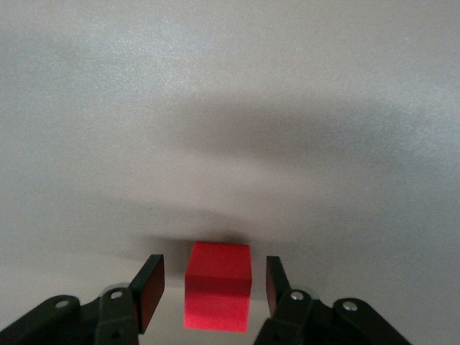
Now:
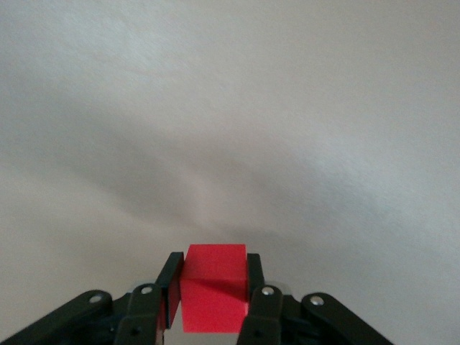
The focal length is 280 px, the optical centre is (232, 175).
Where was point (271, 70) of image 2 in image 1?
out of view
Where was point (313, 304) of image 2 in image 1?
on the gripper
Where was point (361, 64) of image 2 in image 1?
out of view
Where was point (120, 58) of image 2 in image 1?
[243, 53]
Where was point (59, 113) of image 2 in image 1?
[181, 161]
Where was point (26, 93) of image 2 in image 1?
[134, 151]
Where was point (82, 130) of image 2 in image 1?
[217, 173]
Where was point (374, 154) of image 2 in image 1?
out of view
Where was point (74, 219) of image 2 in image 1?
hidden
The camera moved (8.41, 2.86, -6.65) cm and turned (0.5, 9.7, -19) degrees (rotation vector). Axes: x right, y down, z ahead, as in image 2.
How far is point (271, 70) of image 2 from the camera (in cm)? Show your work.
In image 1: out of view, so can't triangulate
Depth ~ 20.7 cm
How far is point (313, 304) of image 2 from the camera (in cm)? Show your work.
In image 1: it moves with the camera, so can't triangulate
Depth ~ 10.6 cm
